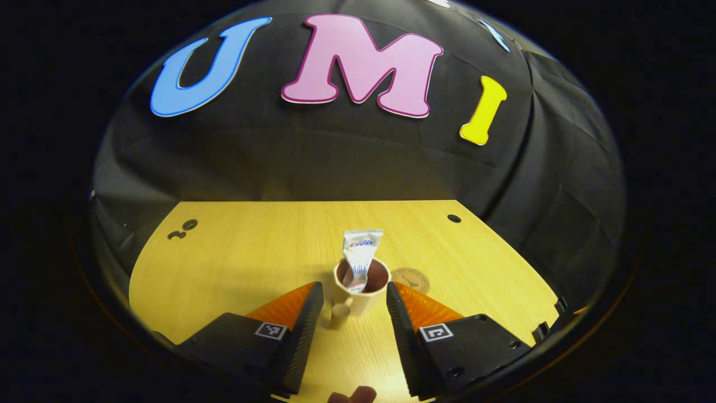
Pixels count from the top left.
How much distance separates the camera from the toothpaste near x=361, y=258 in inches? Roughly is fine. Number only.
8
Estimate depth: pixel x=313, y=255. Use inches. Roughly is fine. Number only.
13
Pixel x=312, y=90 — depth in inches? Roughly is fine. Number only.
12
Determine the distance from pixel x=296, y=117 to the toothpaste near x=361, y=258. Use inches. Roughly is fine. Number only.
14
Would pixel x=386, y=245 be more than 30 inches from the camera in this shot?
No.
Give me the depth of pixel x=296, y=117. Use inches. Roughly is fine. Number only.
13
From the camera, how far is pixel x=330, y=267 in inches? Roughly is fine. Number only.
13
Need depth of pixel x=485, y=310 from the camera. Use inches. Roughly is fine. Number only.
9
